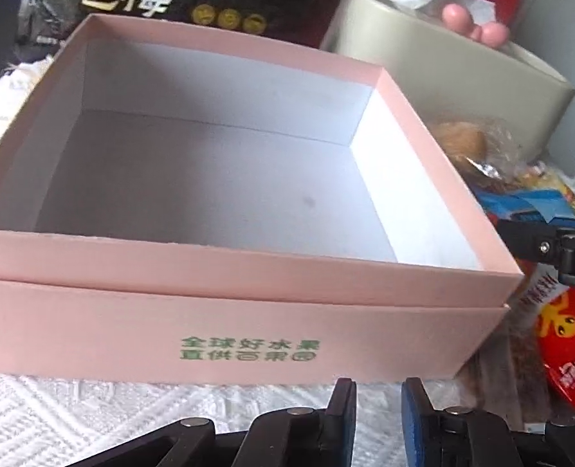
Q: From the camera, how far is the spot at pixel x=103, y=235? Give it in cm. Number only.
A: 21.6
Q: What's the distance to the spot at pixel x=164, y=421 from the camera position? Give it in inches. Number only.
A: 6.3
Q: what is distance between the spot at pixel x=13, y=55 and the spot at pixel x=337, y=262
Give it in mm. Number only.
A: 395
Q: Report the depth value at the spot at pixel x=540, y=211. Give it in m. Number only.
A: 0.277
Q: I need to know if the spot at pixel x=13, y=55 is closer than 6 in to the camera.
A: No.
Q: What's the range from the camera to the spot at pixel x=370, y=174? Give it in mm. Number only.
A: 303
